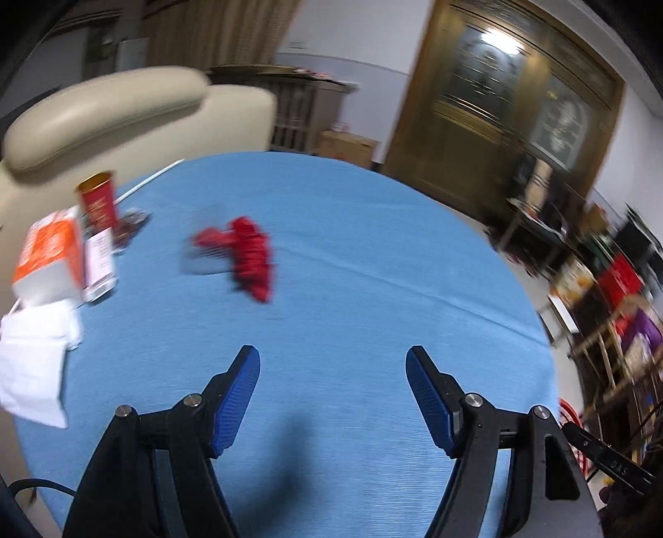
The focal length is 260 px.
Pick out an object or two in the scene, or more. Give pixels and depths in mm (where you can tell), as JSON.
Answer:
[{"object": "cardboard box", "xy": [346, 147], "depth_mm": 1928}, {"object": "blue-covered counter", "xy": [373, 269], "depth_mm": 336}, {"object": "dark slatted cabinet", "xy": [298, 112], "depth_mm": 1650}, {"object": "tall wooden door", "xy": [497, 124], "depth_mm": 1669}, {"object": "cream leather sofa", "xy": [124, 112]}]

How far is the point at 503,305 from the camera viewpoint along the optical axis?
0.345 m

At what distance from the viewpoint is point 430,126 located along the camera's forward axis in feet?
6.424

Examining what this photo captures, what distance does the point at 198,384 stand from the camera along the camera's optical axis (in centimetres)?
18.1

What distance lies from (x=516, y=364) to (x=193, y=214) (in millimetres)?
519

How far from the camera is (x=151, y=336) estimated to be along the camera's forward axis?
19.8 cm

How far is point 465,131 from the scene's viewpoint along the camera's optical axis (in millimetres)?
1853

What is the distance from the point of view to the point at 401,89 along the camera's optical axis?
1784mm

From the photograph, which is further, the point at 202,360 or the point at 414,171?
the point at 414,171

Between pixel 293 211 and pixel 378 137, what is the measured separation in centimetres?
227.7

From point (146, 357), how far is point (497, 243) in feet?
8.087

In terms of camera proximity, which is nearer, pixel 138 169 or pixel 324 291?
pixel 324 291

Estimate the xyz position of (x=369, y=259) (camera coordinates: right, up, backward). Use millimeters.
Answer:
(55, 34, -349)

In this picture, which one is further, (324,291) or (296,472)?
(324,291)

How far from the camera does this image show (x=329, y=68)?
6.009ft

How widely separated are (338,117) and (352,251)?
2392mm

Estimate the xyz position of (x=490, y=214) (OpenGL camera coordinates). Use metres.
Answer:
(1.703, 0.742, -2.251)

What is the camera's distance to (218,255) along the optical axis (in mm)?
269
